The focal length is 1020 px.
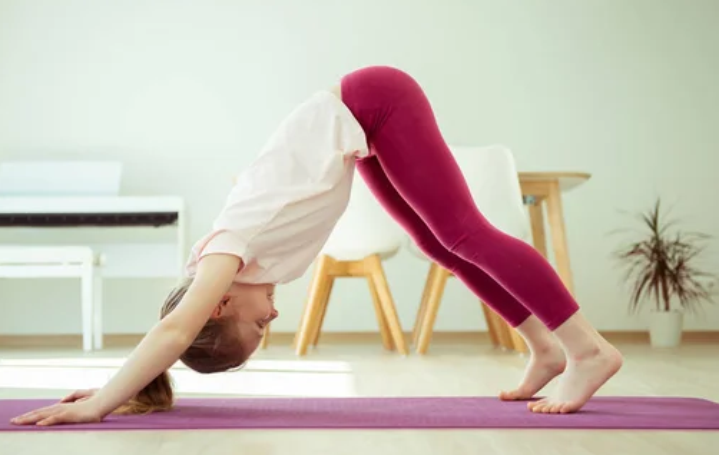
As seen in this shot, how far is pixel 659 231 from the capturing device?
5929 mm

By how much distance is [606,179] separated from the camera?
595cm

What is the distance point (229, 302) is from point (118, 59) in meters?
4.28

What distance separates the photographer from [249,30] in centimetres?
598

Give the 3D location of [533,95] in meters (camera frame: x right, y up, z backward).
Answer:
(1.02, 0.77, -5.99)

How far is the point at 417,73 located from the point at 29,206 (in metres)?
2.32

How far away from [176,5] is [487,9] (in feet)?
5.98

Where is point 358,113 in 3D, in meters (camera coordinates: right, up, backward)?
(0.00, 0.24, -2.13)

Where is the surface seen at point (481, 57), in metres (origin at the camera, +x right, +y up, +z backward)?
(0.72, 0.99, -5.99)

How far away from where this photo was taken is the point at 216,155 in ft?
19.4

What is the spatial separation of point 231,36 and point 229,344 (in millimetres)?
4235

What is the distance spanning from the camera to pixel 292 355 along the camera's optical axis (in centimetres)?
447

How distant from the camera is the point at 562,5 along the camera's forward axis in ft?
19.8

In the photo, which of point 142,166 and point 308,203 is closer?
point 308,203

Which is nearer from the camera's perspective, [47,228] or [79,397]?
[79,397]

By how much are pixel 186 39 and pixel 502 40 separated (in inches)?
72.7

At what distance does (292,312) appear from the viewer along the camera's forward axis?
585 cm

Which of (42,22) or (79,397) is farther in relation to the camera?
(42,22)

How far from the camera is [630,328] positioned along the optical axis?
5.92 m

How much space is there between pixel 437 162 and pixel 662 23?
4435 mm

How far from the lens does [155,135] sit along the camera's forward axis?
5898 mm
